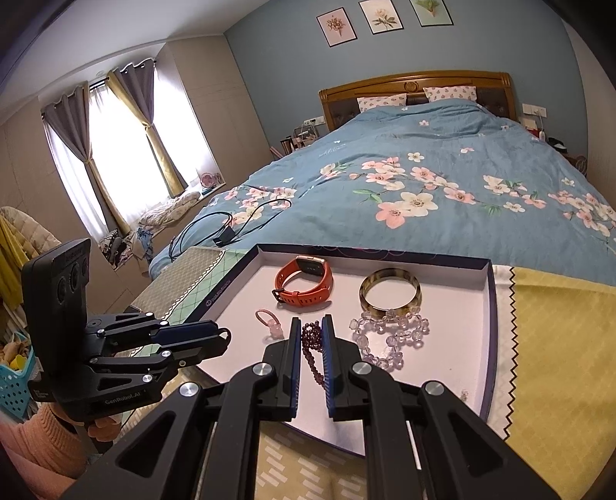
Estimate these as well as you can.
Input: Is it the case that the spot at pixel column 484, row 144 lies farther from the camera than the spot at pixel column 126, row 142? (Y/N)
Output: N
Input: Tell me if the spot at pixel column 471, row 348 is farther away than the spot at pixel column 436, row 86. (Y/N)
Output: N
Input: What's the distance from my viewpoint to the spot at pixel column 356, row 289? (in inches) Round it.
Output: 10
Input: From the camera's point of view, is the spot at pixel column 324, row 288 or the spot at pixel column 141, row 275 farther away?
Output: spot at pixel column 141, row 275
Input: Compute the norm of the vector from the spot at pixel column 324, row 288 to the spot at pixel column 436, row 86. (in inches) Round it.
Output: 81
